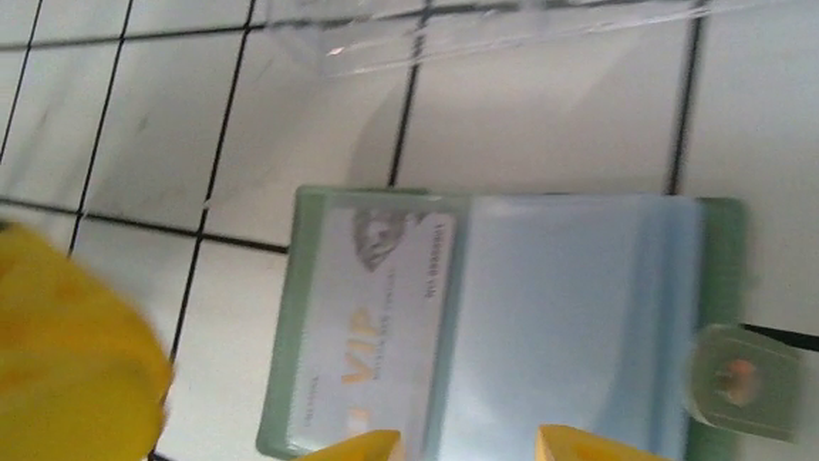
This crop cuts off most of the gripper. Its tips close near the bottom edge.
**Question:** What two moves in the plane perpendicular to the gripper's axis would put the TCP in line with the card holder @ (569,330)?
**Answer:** right by 3.1 centimetres / down by 2.0 centimetres

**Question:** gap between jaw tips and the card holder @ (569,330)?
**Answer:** 7.6 centimetres

